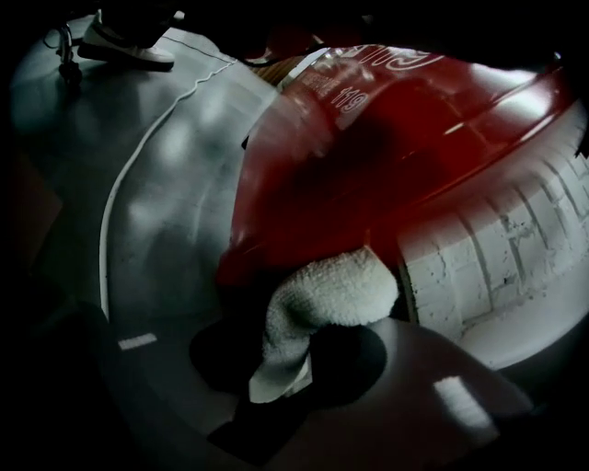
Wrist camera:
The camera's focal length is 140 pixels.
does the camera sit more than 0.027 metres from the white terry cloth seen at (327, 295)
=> Yes
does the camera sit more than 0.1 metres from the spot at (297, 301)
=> No
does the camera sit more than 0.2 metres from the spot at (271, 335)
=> No
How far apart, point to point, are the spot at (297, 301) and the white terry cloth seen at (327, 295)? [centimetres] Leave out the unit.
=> 1.7
